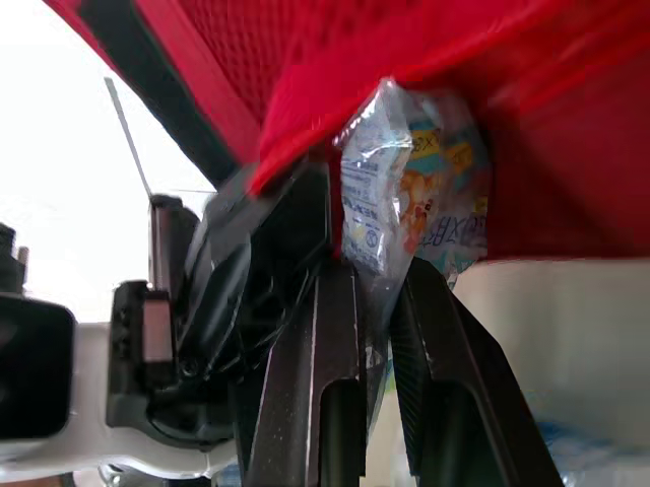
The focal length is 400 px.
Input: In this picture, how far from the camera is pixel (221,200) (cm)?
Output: Pixel (221,200) sits about 10.7 cm away.
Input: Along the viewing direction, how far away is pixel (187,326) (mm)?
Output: Close to 109 mm.
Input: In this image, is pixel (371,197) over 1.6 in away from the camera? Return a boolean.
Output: True
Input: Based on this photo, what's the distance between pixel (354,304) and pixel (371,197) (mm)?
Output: ~19 mm
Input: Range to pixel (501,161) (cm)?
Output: Around 10.1 cm.
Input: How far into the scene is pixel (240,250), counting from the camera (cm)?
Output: The depth is 8.5 cm.
